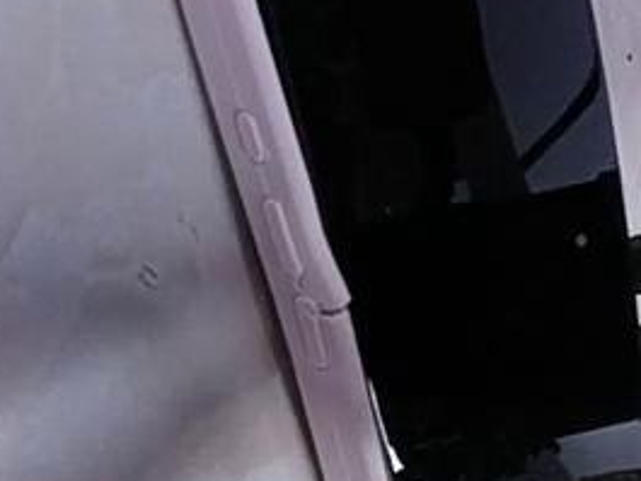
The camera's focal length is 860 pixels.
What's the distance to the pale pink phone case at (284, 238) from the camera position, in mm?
114 millimetres
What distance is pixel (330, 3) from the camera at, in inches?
4.4 inches
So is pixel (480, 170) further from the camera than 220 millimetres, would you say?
nope
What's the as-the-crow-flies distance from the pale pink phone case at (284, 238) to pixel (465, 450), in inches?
1.9 inches
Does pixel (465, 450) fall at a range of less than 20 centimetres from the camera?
yep
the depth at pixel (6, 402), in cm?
8.9 centimetres
